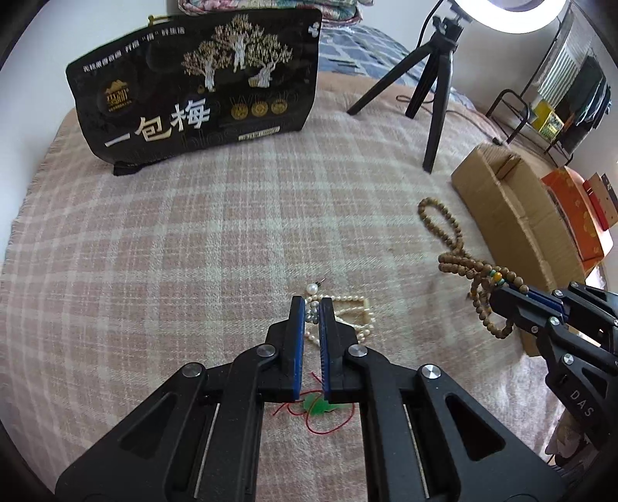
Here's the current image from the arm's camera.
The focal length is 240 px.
- Camera-to-spot at x=297, y=194 range?
1. 87.9 centimeters 2. 20.8 centimeters 3. 42.7 centimeters
- 2. 20.8 centimeters
- closer to camera: the spot at x=452, y=356 or the spot at x=357, y=389?
1. the spot at x=452, y=356 2. the spot at x=357, y=389
- 2. the spot at x=357, y=389
- Which sits closer to the camera, the spot at x=357, y=342 or the spot at x=434, y=63, in this frame?
1. the spot at x=434, y=63 2. the spot at x=357, y=342
- 2. the spot at x=357, y=342
